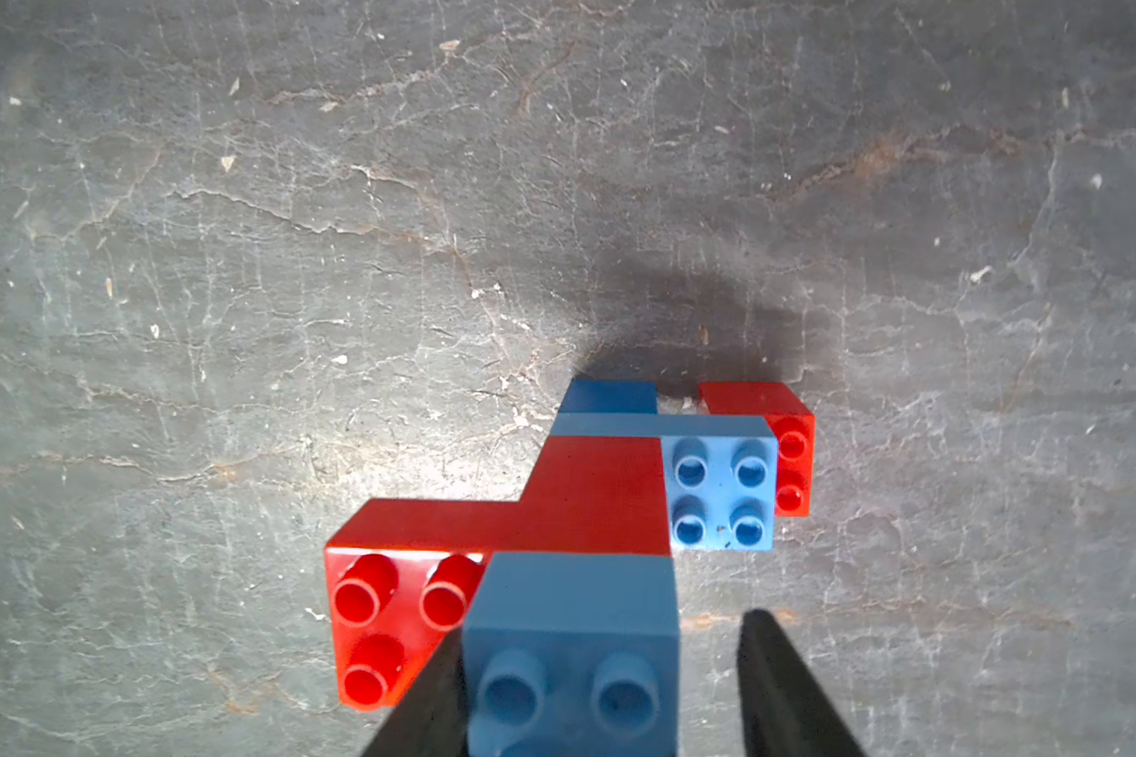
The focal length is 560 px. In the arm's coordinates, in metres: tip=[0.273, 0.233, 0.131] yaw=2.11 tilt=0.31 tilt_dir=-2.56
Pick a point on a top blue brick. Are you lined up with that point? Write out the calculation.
Top blue brick: pixel (570, 603)
Going straight down, the gripper lands at: (608, 671)
Error right in the picture ≈ -0.005 m
Error up in the picture ≈ 0.018 m
Picture right, in the arm's axes = (cos(yaw), sin(yaw)) = (cos(2.11), sin(2.11)) = (-0.513, 0.858)
Picture up, in the arm's axes = (-sin(yaw), cos(yaw)) = (-0.858, -0.513)
Move = error right * picture right + error up * picture up = -0.005 * (-0.513, 0.858) + 0.018 * (-0.858, -0.513) = (-0.013, -0.014) m
New position = tip + move = (0.273, 0.233) + (-0.013, -0.014) = (0.260, 0.219) m
Distance to move = sqrt((-0.013)^2 + (-0.014)^2) = 0.019 m
Lined up (within 0.02 m)? 0.019 < 0.02, so yes
